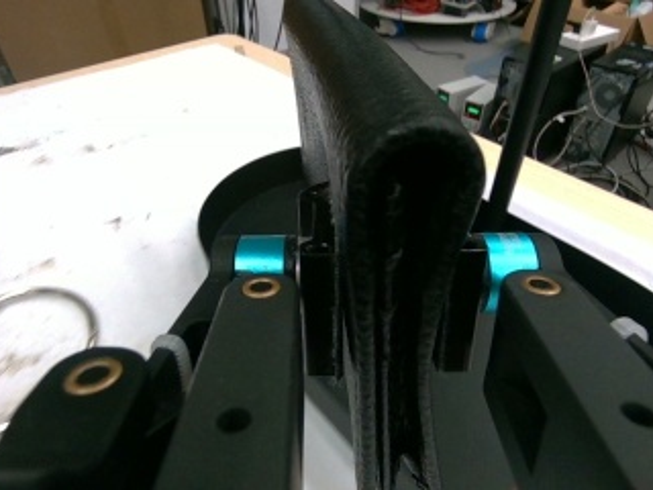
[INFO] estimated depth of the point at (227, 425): 51 mm
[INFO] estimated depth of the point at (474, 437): 190 mm
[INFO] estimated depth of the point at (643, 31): 1884 mm
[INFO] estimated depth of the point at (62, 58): 1689 mm
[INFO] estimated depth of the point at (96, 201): 335 mm
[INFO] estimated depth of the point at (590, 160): 1484 mm
